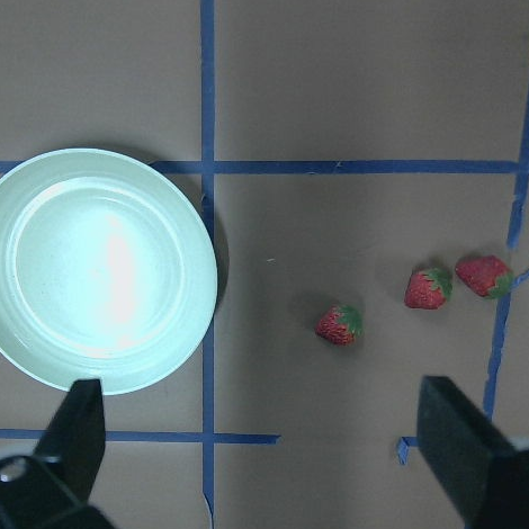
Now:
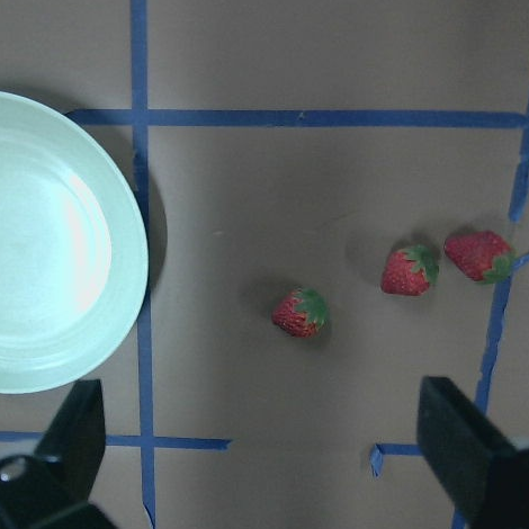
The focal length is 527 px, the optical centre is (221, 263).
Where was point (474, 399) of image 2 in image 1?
[481, 397]
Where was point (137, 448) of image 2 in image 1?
[199, 444]
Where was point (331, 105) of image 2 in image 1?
[362, 156]
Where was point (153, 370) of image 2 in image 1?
[214, 375]
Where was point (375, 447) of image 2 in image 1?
[401, 440]
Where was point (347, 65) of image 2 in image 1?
[374, 126]
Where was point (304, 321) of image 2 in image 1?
[344, 331]
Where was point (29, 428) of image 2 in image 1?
[106, 427]
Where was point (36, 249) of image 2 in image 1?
[121, 274]
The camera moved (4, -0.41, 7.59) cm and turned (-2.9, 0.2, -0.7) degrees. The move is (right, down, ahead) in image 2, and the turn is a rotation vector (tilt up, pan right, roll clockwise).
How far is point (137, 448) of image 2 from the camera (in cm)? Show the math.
Same point in image 1: (199, 444)
Lens distortion: small
With the camera's turn undone = (199, 444) rotated by (2.9, -0.2, 0.7) degrees = (196, 414)
Shift in x = 196 - 137 = 59 px
Pixels from centre = 196 - 221 = -25 px
Depth = (focal length * move right - pixels from centre * move ahead) / shift = (527 * 4 - (-25) * 7.59) / 59 = (2108 - (-189.75)) / 59 = 2297.75 / 59 = 38.9 cm
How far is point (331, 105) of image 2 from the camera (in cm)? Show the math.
Same point in image 1: (362, 156)
Lens distortion: small
With the camera's turn undone = (362, 156) rotated by (2.9, -0.2, 0.7) degrees = (363, 130)
Shift in x = 363 - 331 = 32 px
Pixels from centre = 363 - 221 = 142 px
Depth = (focal length * move right - pixels from centre * move ahead) / shift = (527 * 4 - 142 * 7.59) / 32 = (2108 - 1077.78) / 32 = 1030.22 / 32 = 32.2 cm
